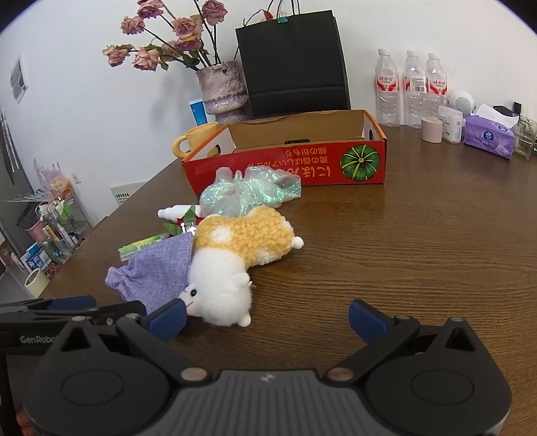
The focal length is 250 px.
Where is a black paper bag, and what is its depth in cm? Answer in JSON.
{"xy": [292, 64], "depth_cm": 48.6}
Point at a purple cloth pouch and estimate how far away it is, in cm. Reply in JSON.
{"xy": [153, 272], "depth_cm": 24.8}
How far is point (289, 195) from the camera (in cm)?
34.5
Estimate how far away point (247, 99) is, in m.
0.640
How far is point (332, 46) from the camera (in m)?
0.422
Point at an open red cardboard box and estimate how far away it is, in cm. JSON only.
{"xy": [302, 161], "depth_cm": 35.1}
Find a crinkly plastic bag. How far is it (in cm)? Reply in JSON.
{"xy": [248, 195], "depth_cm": 31.2}
